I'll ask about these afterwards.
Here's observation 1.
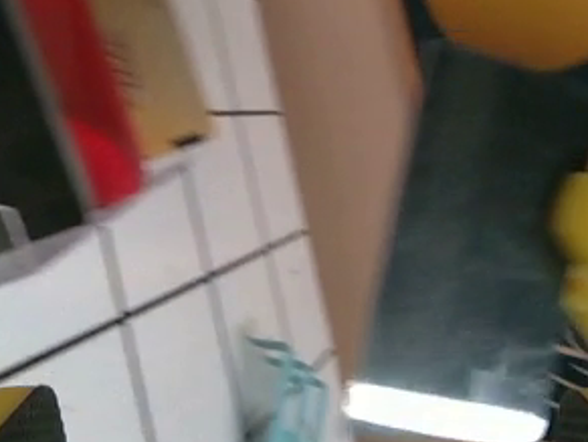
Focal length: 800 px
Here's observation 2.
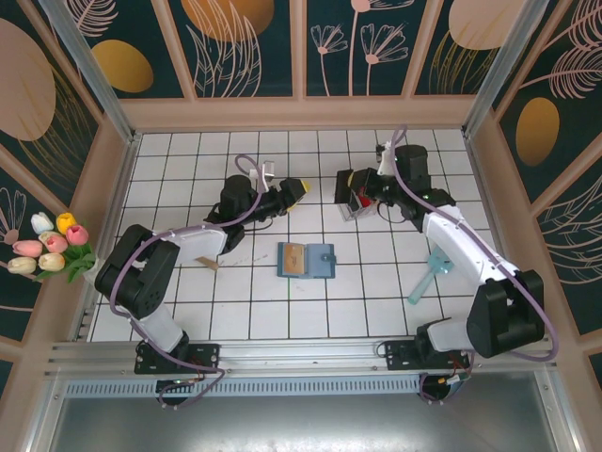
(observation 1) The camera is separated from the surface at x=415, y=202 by 7 inches.
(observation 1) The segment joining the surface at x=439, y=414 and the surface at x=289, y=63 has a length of 22 inches.
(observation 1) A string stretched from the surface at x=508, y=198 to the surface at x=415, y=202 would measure 1 inch.
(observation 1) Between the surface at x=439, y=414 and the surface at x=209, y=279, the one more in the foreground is the surface at x=439, y=414.
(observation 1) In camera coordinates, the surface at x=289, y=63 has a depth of 28 inches.
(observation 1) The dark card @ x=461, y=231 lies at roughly 7 inches from the camera.
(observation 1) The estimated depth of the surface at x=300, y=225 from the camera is 26 inches.
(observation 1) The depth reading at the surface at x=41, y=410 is 4 inches.
